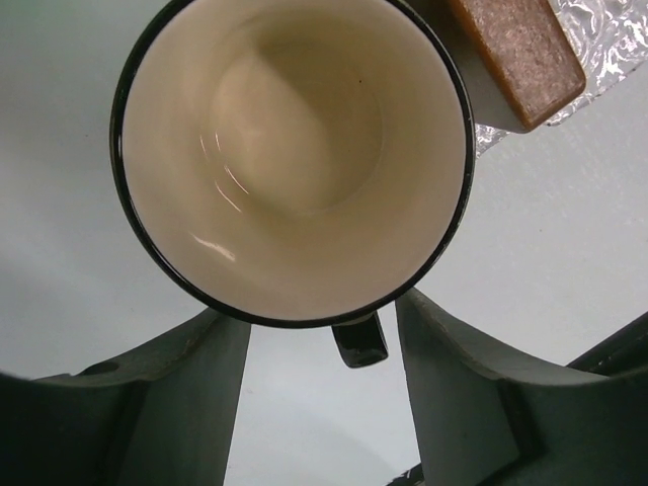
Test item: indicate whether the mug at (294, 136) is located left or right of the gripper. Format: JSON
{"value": "left"}

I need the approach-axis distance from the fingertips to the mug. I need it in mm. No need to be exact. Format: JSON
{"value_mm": 48}

